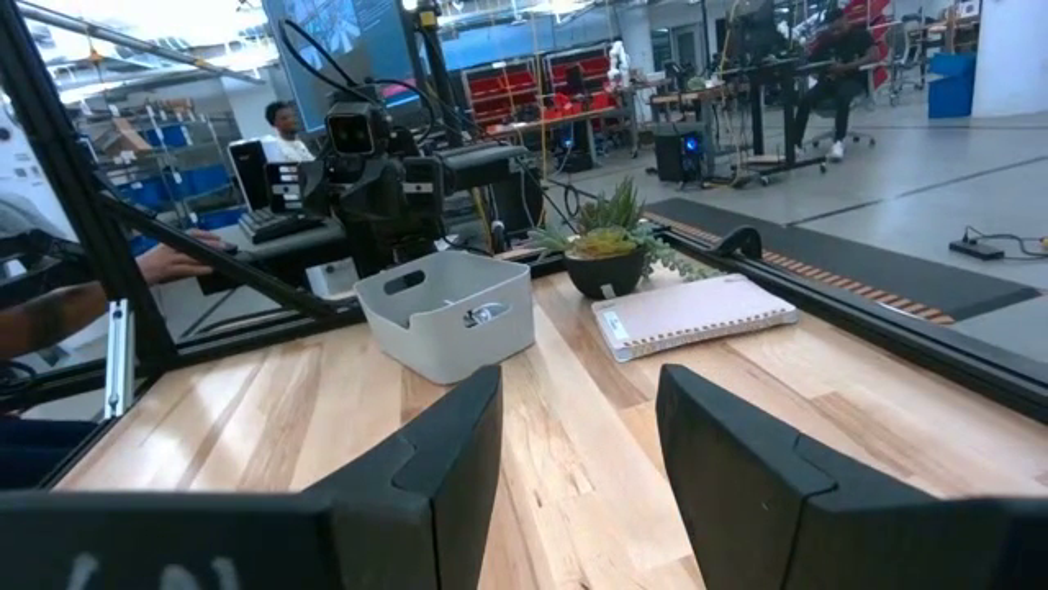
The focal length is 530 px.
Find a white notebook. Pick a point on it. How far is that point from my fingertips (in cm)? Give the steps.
Where the fingertips would meet: pixel (582, 386), depth ≈ 10.9 cm
White notebook: pixel (657, 320), depth ≈ 53.9 cm
Forward = object depth - fingertip depth = 53.9 - 10.9 = 43.0 cm
Right of the fingertips ≈ 11.8 cm
Down from the fingertips ≈ 0.6 cm
Straight-line distance = sqrt(forward^2 + right^2 + down^2) = sqrt(43.0^2 + 11.8^2 + 0.6^2) = 44.6 cm
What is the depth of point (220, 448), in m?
0.477
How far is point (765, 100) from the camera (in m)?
5.229
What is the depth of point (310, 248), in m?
1.196
